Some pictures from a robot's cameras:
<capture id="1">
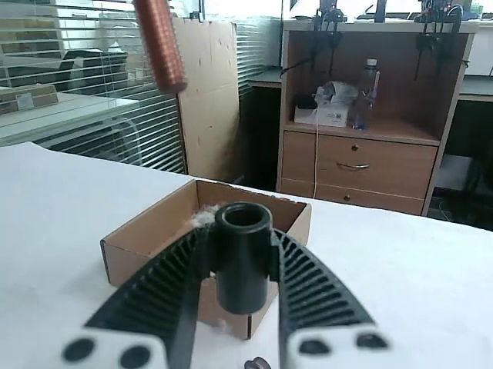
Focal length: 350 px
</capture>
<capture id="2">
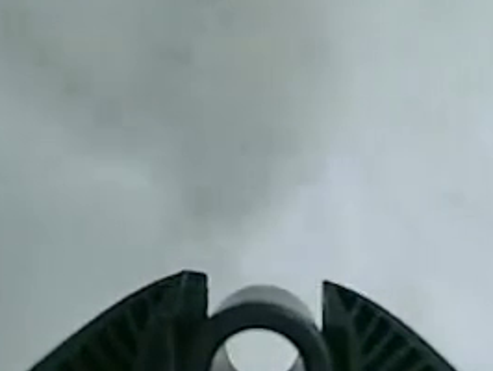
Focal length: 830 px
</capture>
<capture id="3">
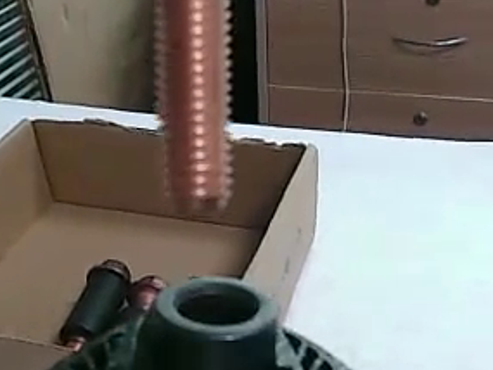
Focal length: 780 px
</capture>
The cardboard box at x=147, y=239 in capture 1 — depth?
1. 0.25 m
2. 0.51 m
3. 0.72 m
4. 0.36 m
4.
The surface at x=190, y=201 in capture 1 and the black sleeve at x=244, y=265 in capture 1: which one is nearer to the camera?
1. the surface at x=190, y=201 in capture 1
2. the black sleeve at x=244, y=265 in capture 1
2.
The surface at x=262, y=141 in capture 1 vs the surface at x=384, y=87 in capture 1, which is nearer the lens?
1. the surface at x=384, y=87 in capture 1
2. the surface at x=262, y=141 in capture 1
1.
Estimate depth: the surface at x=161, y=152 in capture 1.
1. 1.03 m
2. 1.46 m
2.
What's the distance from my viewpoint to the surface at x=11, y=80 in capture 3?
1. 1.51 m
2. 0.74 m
1.
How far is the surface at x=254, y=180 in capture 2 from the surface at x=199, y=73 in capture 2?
0.02 m
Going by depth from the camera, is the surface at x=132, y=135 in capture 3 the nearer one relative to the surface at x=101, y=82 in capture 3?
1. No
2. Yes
2.
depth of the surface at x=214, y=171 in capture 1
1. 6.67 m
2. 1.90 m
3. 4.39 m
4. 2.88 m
2.
